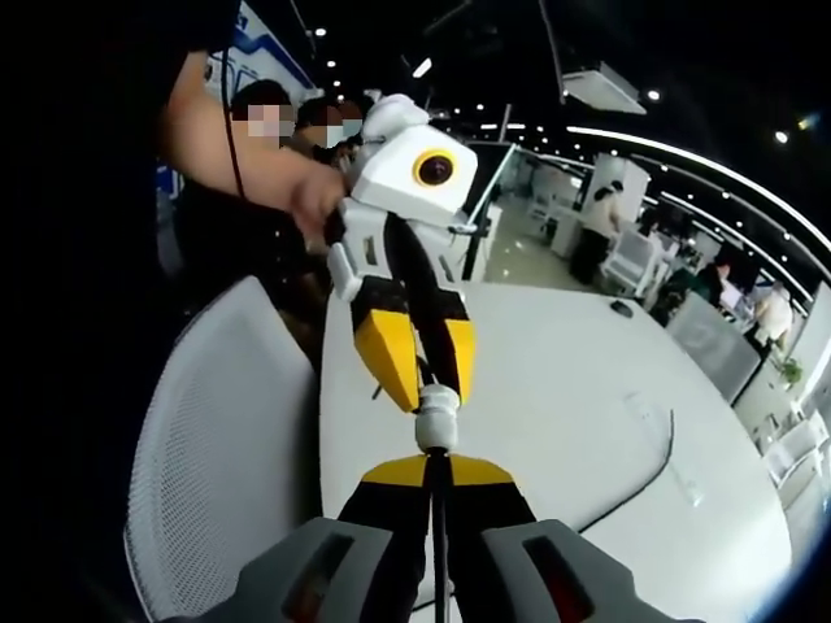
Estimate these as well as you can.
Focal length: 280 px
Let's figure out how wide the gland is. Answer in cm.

1.8 cm

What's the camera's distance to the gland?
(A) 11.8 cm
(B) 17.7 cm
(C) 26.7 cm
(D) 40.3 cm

A

